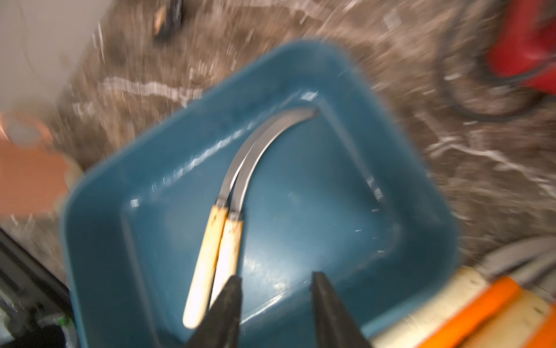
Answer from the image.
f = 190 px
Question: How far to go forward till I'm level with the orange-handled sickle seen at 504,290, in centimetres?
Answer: 5.9

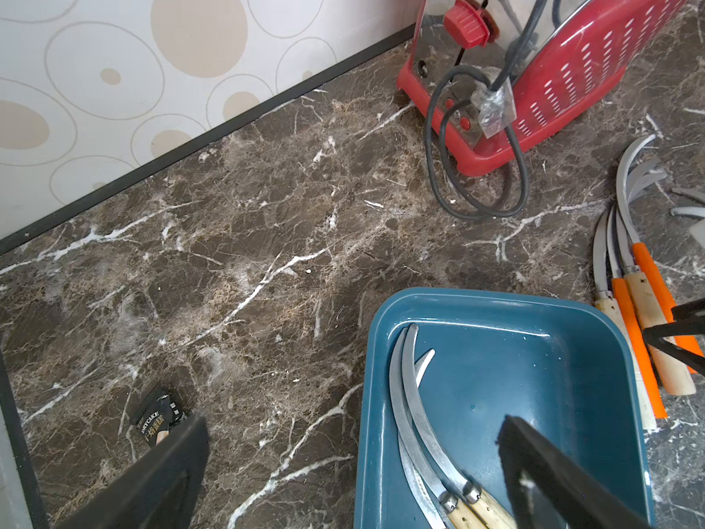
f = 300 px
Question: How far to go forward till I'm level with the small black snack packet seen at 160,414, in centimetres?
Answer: 15.0

